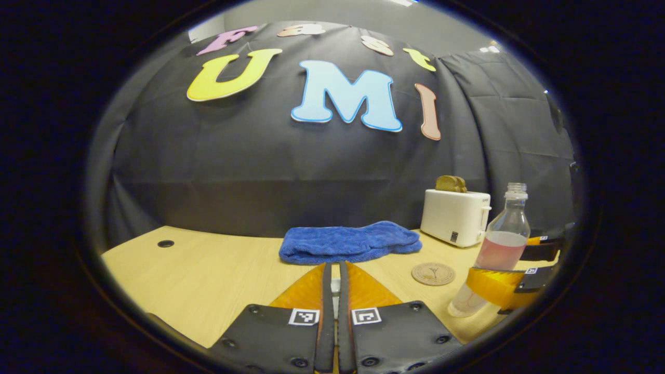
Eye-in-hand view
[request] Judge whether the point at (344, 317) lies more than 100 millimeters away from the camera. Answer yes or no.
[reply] no
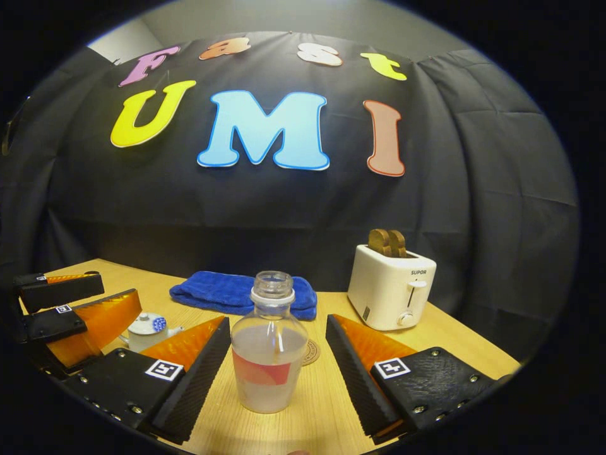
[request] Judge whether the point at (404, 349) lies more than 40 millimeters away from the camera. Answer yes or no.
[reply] yes
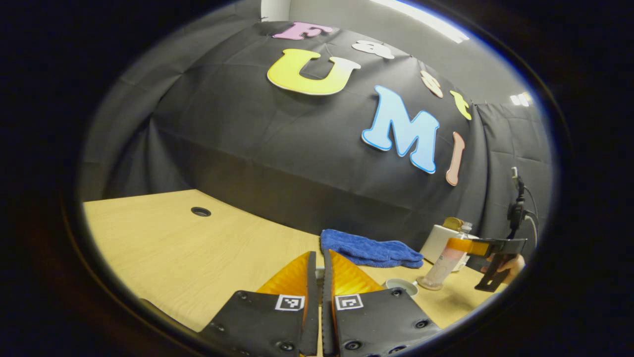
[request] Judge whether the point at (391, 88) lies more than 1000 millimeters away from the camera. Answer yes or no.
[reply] no
